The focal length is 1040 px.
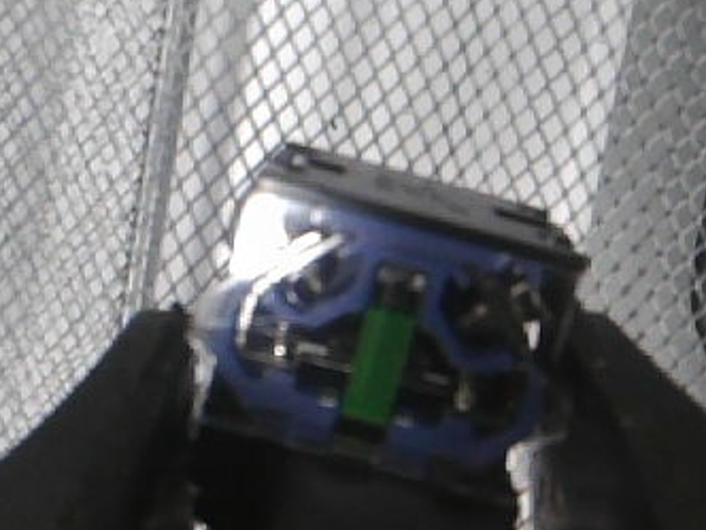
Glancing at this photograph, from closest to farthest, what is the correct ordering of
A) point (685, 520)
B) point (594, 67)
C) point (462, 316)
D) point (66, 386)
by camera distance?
1. point (685, 520)
2. point (462, 316)
3. point (594, 67)
4. point (66, 386)

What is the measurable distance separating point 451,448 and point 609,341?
0.020 m

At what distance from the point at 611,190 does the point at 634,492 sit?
0.521 feet

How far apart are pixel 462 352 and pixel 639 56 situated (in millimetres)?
147

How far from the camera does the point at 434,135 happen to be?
23.7 cm

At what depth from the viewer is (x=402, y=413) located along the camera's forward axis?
10.5cm

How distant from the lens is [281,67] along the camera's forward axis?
0.777 ft

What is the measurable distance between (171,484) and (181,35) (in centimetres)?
15.4

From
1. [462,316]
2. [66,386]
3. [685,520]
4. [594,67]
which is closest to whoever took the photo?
[685,520]

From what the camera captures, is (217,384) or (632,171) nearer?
(217,384)

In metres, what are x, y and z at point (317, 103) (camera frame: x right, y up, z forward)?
(-0.008, 0.037, 0.238)

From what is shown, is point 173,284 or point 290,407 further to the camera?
point 173,284

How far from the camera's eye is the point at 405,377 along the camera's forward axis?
10.5 centimetres

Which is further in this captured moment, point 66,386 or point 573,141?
point 66,386

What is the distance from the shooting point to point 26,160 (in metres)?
0.240

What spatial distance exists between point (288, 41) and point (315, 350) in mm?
144

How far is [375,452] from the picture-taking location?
0.345 feet

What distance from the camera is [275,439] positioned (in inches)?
4.18

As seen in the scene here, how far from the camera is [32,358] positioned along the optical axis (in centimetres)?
25.7

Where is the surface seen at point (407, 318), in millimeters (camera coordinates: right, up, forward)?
(5, -5, 104)

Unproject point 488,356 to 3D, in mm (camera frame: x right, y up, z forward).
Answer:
(13, -9, 105)

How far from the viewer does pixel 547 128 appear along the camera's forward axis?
0.235 meters
